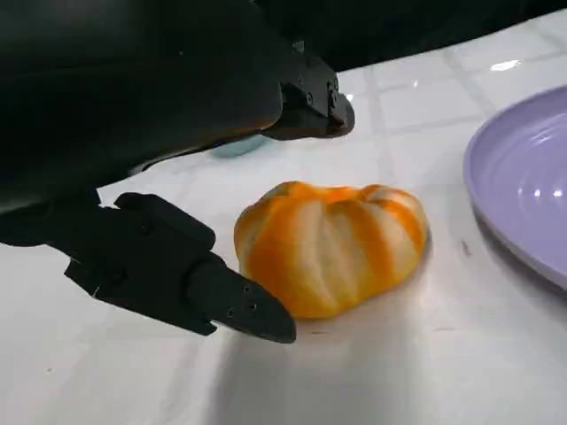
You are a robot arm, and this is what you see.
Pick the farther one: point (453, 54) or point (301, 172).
point (453, 54)
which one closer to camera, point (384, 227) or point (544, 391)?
point (544, 391)
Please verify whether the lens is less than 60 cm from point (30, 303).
yep
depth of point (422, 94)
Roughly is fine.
33 cm
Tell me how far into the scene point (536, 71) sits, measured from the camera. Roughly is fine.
31 cm
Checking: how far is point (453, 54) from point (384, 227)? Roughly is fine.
32 cm
